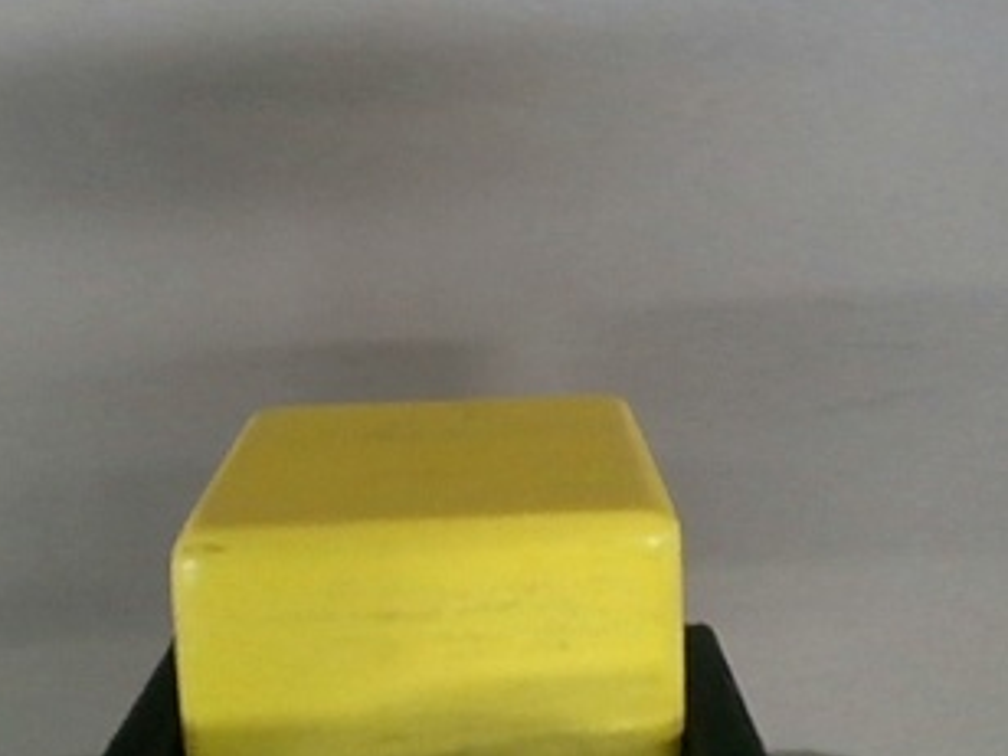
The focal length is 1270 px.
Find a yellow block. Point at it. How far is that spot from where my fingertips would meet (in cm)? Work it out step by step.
Where the fingertips would meet: pixel (448, 685), depth ~ 16.4 cm
Yellow block: pixel (433, 594), depth ~ 12.2 cm
Ahead = object depth - fingertip depth = 12.2 - 16.4 = -4.2 cm
Right of the fingertips ~ 0.1 cm
Down from the fingertips ~ -2.4 cm
Distance = sqrt(ahead**2 + right**2 + down**2) = sqrt((-4.2)**2 + 0.1**2 + (-2.4)**2) = 4.8 cm
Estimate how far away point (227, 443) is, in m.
0.230
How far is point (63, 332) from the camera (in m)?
0.225
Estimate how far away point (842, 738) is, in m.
0.243
